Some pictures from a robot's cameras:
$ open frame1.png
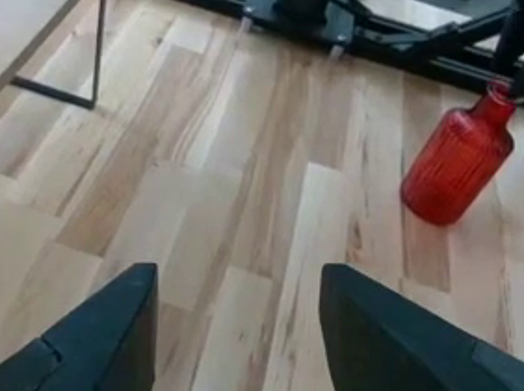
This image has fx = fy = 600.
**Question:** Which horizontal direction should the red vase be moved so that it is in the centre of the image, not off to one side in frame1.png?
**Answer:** left

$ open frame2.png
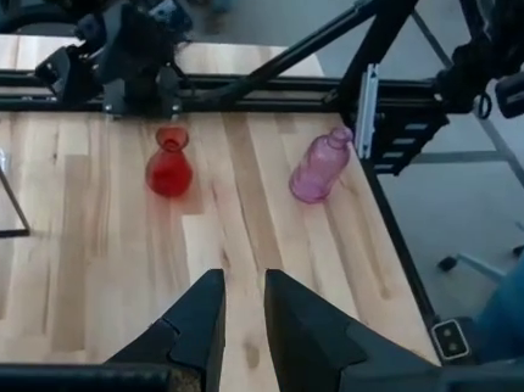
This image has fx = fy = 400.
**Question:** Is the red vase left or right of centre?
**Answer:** left

